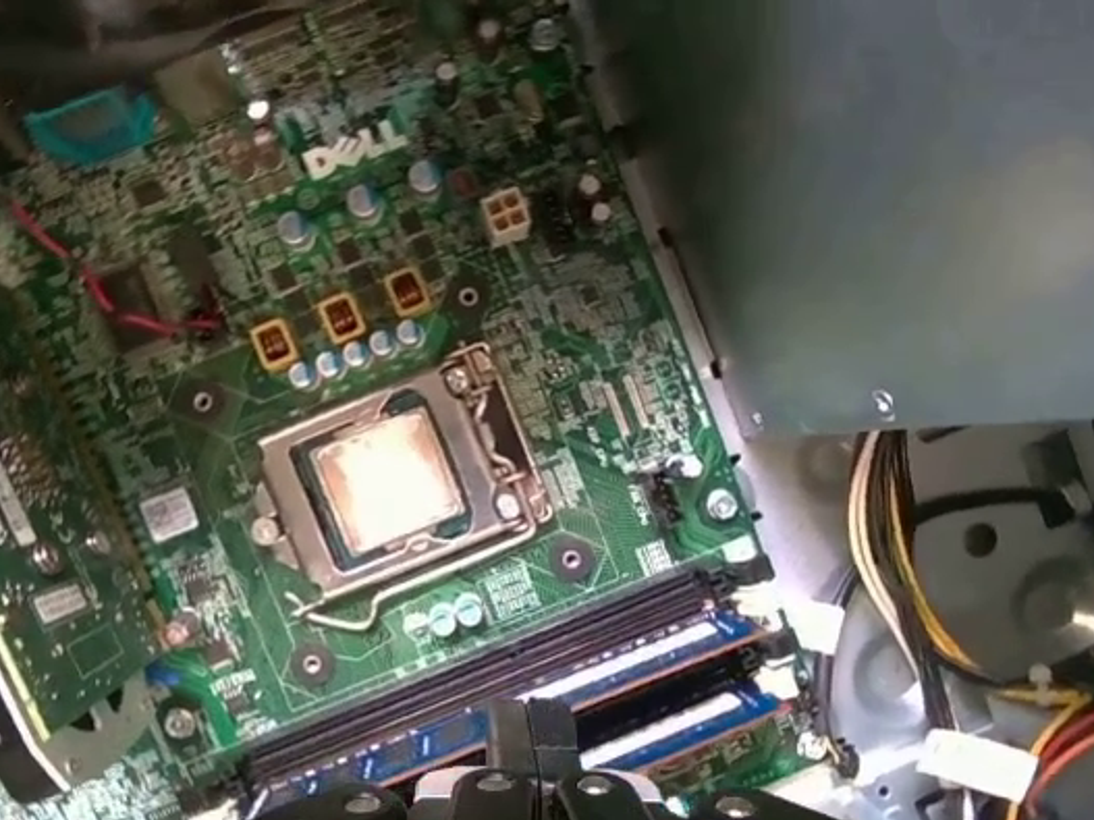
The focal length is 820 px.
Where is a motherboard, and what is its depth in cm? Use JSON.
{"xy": [324, 434], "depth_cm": 21.2}
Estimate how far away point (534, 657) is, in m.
0.216
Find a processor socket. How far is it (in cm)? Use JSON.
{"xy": [403, 486], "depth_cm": 21.3}
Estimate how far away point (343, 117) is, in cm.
21.2
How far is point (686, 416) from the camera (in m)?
0.220
